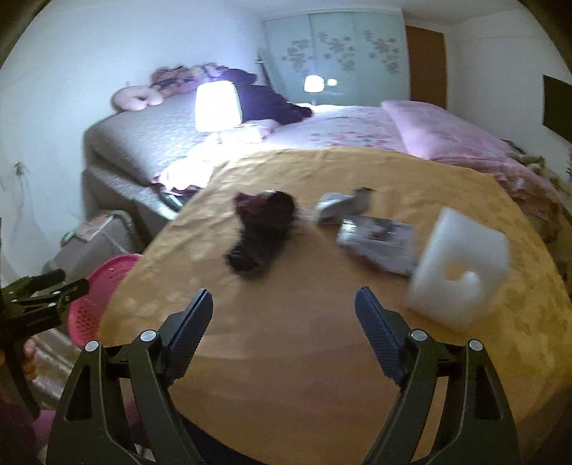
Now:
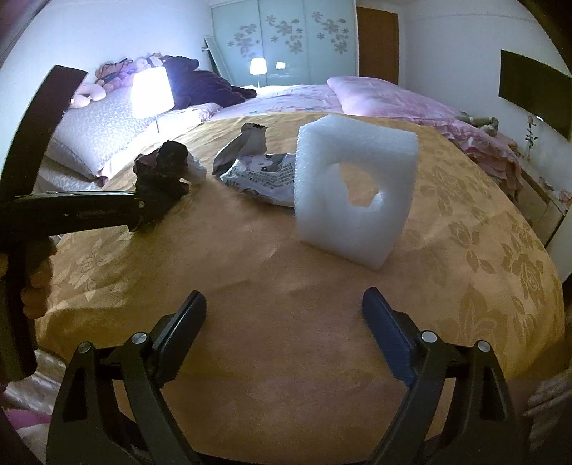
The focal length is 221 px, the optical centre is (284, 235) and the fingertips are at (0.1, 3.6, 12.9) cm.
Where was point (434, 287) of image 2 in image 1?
[490, 346]
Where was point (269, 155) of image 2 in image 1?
[378, 219]
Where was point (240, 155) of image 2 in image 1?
[346, 213]
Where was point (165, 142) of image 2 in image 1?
[272, 191]
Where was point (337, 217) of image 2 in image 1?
[443, 297]
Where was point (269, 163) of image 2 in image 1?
[379, 229]
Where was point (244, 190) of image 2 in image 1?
[361, 256]
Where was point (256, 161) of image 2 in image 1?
[365, 224]
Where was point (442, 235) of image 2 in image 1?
[500, 302]
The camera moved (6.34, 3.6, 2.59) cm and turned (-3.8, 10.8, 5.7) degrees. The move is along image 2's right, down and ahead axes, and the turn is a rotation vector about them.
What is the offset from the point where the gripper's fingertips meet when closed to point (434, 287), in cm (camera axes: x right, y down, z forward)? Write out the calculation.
Same point in image 1: (490, 346)
Lens distortion: too large to triangulate
Depth by eye ≈ 11.6 cm
Right of the camera ≈ 9.7 cm
Down from the camera ≈ 3.4 cm
From the fingertips = (right, down, depth) - fingertips = (9.7, 3.4, 11.6) - (0.1, 3.6, 12.9) = (9.6, -0.2, -1.3) cm
Between the fingers? no
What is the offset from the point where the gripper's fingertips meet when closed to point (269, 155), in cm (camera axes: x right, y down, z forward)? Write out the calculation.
Same point in image 1: (378, 219)
Lens distortion: too large to triangulate
Depth by eye ≈ 19.1 cm
Right of the camera ≈ -1.3 cm
Down from the camera ≈ -7.3 cm
From the fingertips = (right, down, depth) - fingertips = (-1.3, -7.3, 19.1) - (0.1, 3.6, 12.9) = (-1.4, -10.9, 6.2) cm
Between the fingers? no
